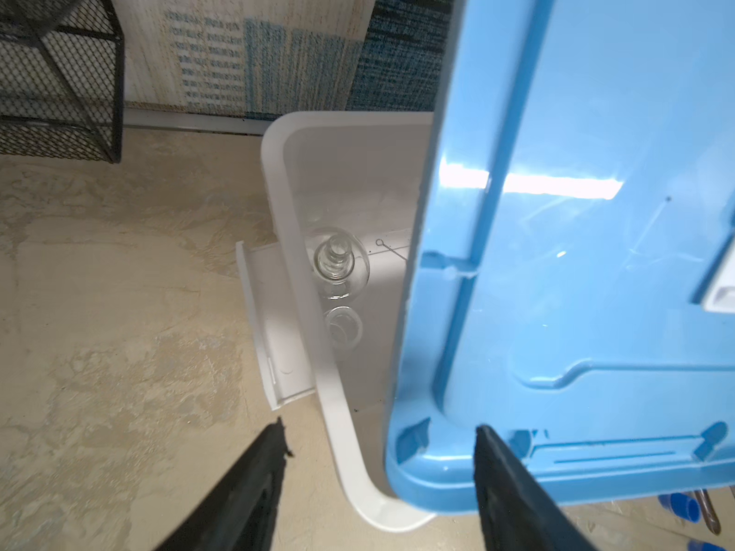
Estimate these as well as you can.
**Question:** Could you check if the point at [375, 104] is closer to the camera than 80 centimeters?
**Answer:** yes

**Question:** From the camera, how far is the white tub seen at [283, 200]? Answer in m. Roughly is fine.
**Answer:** roughly 0.19 meters

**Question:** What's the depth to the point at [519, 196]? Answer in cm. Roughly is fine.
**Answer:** roughly 8 centimeters

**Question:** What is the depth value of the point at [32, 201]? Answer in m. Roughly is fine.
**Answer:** roughly 0.30 meters

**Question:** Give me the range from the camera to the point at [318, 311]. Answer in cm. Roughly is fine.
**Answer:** roughly 18 centimeters

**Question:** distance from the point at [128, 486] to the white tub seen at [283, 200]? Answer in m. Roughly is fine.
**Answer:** roughly 0.25 meters

